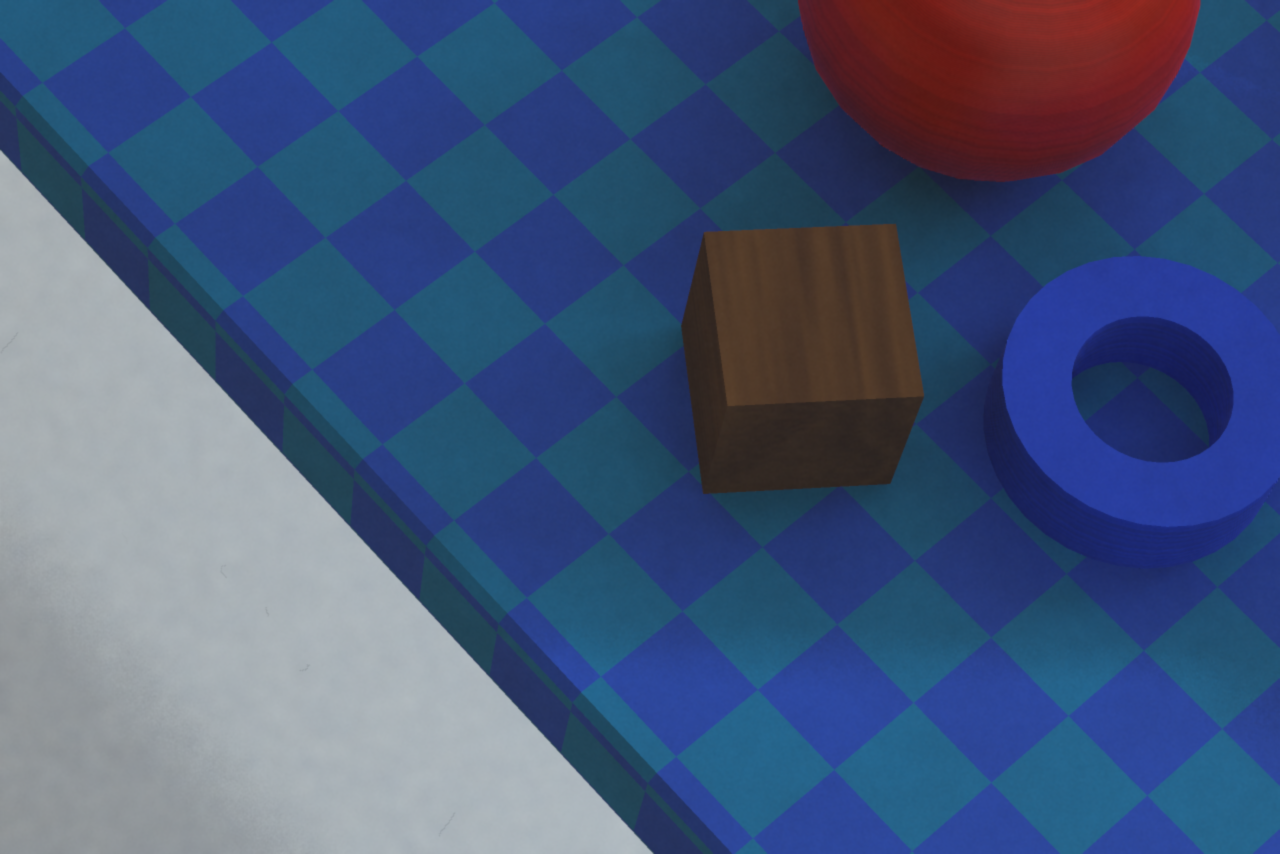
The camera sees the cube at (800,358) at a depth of 64.8 centimeters.
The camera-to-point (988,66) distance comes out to 65.9 centimeters.
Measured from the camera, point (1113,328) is 68.4 centimeters away.
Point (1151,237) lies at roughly 71.3 centimeters from the camera.
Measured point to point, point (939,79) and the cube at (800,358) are 6.2 centimeters apart.
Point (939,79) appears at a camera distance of 66.3 centimeters.
